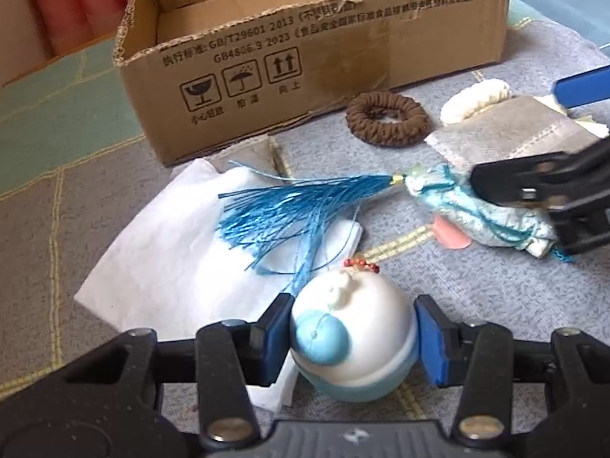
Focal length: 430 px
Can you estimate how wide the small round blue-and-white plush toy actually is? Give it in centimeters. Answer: Roughly 4.3 cm.
